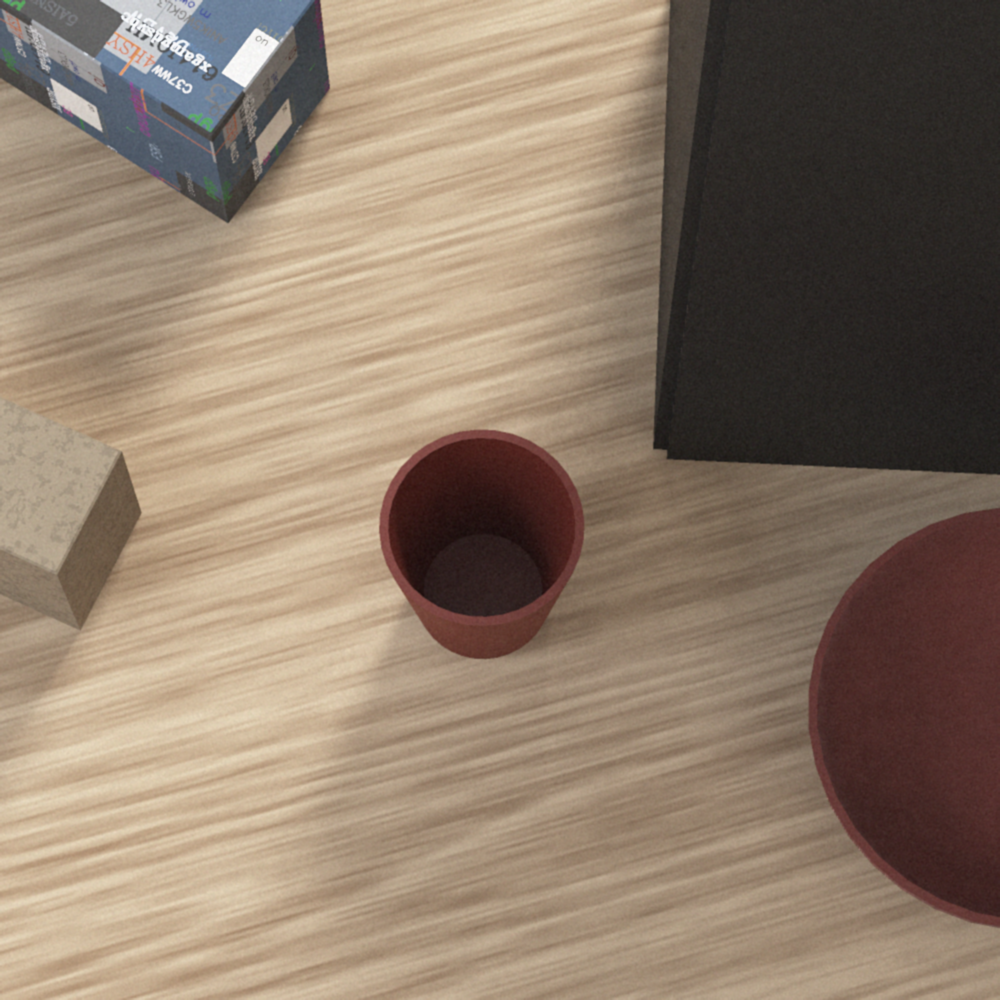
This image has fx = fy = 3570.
Find the distance between the spot at column 694, row 249 and the camera. [meters] About 1.07 m from the camera.
If I'm looking through this camera, how far away is the cup located at column 481, row 539 (meters)? 1.24 m, roughly.
What's the depth to the spot at column 877, row 427 (meters)? Close to 1.21 m.
How far away does the spot at column 399, row 481 sit from the point where this was shot (meters)? I'd say 1.17 m.
Compute the depth of the spot at column 79, row 10 in camera coordinates. [meters] 1.22 m or so.
Camera-to-spot at column 7, row 747 range (meters)? I'd estimate 1.22 m.
How far is the cup located at column 481, row 539 located from the spot at column 942, row 671 (meters)? It comes to 0.17 m.
